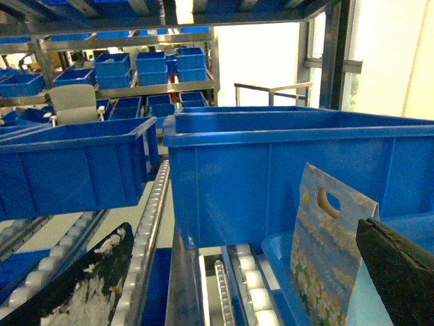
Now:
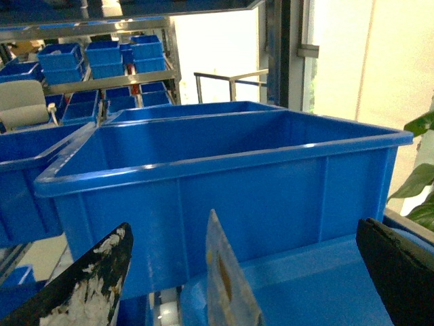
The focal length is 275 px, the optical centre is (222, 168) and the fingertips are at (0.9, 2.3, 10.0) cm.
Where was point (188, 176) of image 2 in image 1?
[280, 142]
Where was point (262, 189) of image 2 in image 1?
[335, 161]
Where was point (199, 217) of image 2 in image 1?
[281, 181]
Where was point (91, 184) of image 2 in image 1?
[207, 140]
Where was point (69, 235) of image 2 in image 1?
[179, 184]
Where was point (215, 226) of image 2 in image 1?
[314, 171]
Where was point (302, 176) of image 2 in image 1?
[369, 154]
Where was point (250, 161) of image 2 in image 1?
[330, 135]
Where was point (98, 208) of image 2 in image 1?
[205, 163]
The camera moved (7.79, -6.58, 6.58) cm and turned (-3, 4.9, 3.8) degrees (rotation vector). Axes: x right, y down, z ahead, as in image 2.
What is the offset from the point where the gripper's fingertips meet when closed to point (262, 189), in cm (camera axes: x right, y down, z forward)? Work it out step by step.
In image 1: (335, 161)
Lens distortion: small
Corrected for the turn = (335, 161) rotated by (3, -4.9, -3.8) degrees = (308, 140)
Shift in y = 140 - 189 = -49 px
Pixels from centre = 140 - 168 = -28 px
Depth = (focal length * move down - pixels from centre * move ahead) / shift = (275 * (-6.58) - (-28) * 6.58) / (-49) = (-1809.5 - (-184.24)) / (-49) = -1625.26 / (-49) = 33.2 cm
Right of the camera = (x - centre x) * depth / focal length = (262 - 222) * 33.2 / 275 = 4.8 cm
Down from the camera = (y - centre y) * depth / focal length = (189 - 168) * 33.2 / 275 = 2.5 cm
From the fingertips = (right, down, depth) - fingertips = (4.8, 2.5, 33.2) - (0.9, 2.3, 10.0) = (3.9, 0.2, 23.2) cm
Would closing now pinch that exact spot? no
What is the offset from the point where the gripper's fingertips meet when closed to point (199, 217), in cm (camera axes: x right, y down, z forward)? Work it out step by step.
In image 1: (281, 181)
Lens distortion: small
Corrected for the turn = (281, 181) rotated by (3, -4.9, -3.8) degrees = (257, 163)
Shift in x = 257 - 199 = 58 px
Pixels from centre = 257 - 222 = 35 px
Depth = (focal length * move right - pixels from centre * move ahead) / shift = (275 * 7.79 - 35 * 6.58) / 58 = (2142.25 - 230.3) / 58 = 1911.95 / 58 = 33.0 cm
Right of the camera = (x - centre x) * depth / focal length = (199 - 222) * 33.0 / 275 = -2.8 cm
Down from the camera = (y - centre y) * depth / focal length = (217 - 168) * 33.0 / 275 = 5.9 cm
From the fingertips = (right, down, depth) - fingertips = (-2.8, 5.9, 33.0) - (0.9, 2.3, 10.0) = (-3.7, 3.6, 23.0) cm
Would closing now pinch that exact spot? no
